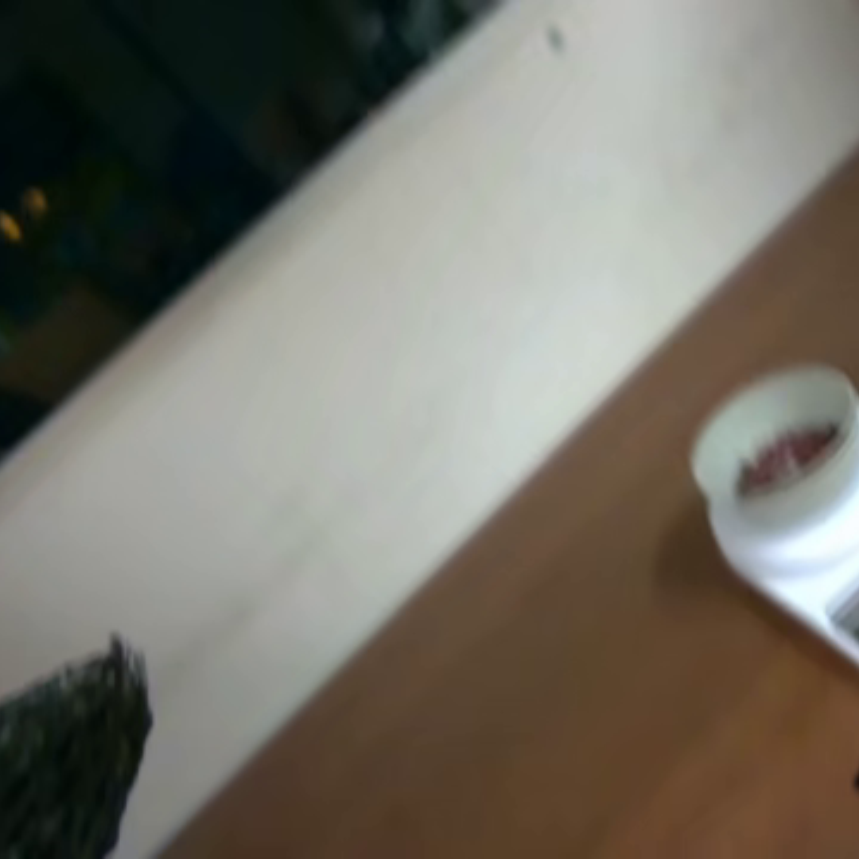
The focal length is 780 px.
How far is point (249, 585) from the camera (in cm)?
79.8
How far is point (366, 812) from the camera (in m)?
0.648
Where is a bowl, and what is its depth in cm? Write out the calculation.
Pixel: (802, 397)
Endpoints: (702, 491), (858, 413)
Apparent size = sqrt((858 - 702)^2 + (491 - 413)^2) = 174 px
Actual size ≈ 11.6 cm
Depth = focal length * actual size / apparent size = 780 * 11.6 / 174 = 52.0 cm
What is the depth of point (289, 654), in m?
0.830
